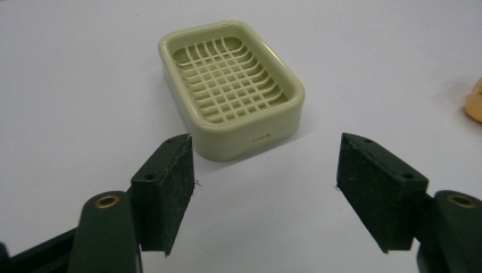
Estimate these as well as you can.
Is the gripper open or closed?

It is open

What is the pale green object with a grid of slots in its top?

A soap dish

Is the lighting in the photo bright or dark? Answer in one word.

Bright

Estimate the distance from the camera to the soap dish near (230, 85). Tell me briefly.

Approximately 19.9 cm.

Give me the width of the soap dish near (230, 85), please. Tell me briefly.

Probably around 8.7 cm.

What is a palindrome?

A palindrome is a word or phrase that reads the same forwards and backwards.

